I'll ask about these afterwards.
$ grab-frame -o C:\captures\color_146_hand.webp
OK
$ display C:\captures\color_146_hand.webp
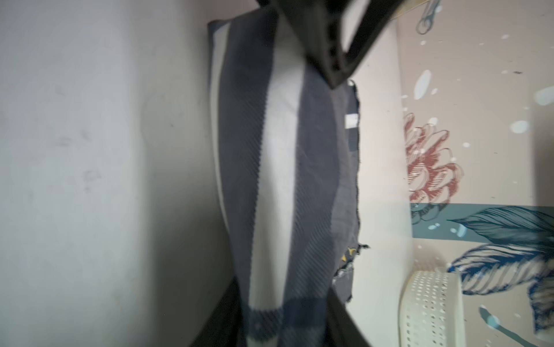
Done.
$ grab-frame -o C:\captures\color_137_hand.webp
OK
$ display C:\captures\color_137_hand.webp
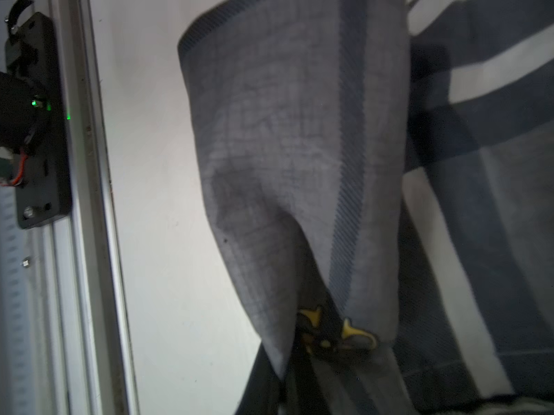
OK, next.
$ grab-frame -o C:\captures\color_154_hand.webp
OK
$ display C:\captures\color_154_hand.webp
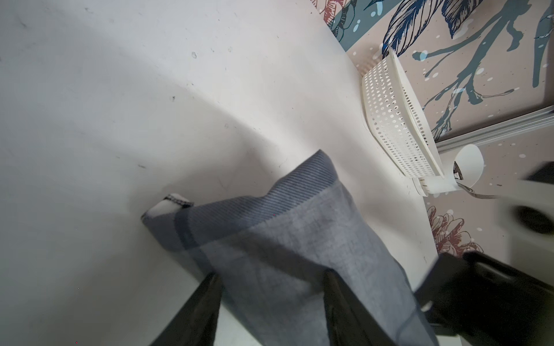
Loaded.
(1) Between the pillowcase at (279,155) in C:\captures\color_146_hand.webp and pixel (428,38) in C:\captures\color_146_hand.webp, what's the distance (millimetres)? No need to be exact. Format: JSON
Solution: {"answer_mm": 689}
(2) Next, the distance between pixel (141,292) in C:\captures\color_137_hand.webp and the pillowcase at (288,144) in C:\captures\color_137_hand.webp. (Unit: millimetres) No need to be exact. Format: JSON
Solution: {"answer_mm": 180}
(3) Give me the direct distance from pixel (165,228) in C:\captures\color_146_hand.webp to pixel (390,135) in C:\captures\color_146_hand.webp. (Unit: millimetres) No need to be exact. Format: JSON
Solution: {"answer_mm": 470}
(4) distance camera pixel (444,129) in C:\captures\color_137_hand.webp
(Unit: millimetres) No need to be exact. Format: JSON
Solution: {"answer_mm": 106}
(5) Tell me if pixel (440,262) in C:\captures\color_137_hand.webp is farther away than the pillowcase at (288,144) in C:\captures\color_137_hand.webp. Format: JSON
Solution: {"answer": true}
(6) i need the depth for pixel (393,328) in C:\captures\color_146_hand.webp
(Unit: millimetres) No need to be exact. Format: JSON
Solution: {"answer_mm": 375}
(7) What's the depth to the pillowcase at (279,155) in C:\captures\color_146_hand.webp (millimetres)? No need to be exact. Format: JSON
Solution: {"answer_mm": 68}
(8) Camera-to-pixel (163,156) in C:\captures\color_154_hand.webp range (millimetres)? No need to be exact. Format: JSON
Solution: {"answer_mm": 120}
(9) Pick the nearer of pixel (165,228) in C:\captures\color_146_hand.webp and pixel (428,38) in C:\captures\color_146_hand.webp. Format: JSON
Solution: {"answer": "pixel (165,228) in C:\\captures\\color_146_hand.webp"}
